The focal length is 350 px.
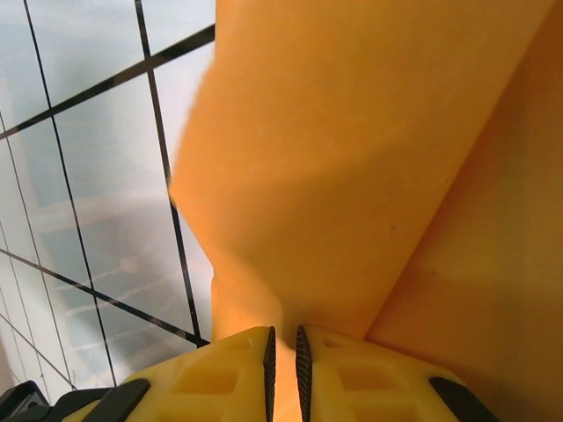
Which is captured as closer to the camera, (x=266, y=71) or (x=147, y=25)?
(x=266, y=71)

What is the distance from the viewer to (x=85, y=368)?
244mm

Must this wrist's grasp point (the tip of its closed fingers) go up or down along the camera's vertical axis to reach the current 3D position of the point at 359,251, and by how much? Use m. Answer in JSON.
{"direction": "up", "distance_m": 0.027}

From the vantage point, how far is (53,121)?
0.589ft

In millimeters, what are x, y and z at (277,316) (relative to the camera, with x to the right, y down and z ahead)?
(-1, 26, 90)

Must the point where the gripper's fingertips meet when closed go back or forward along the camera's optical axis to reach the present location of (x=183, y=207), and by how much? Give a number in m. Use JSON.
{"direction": "forward", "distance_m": 0.018}

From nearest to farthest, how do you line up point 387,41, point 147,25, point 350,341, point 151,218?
1. point 387,41
2. point 350,341
3. point 147,25
4. point 151,218

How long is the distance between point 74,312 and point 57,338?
0.071 m

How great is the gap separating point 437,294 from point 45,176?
225 mm

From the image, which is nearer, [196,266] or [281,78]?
[281,78]

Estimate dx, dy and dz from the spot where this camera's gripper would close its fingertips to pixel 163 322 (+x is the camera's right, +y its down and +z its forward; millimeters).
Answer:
(-52, 12, 55)

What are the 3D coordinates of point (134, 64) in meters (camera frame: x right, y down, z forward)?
(-0.050, -0.052, 0.118)

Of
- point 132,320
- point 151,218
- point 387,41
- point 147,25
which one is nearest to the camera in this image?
point 387,41

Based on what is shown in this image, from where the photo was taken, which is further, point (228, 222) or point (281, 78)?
point (228, 222)

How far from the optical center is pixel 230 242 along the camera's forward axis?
0.092 metres

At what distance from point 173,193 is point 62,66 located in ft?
0.318

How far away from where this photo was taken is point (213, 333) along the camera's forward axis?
4.82 inches

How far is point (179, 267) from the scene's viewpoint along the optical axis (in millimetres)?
129

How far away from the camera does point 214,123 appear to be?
8.3cm

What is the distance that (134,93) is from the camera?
12.3 cm

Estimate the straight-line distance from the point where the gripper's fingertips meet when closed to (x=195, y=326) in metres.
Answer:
0.052

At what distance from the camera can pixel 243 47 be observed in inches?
2.79

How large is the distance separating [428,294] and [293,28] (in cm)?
5.7

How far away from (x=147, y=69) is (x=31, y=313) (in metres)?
0.315

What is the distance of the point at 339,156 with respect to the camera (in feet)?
0.222

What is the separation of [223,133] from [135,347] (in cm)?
14.0

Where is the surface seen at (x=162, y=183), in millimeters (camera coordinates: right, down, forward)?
(-42, -11, 124)
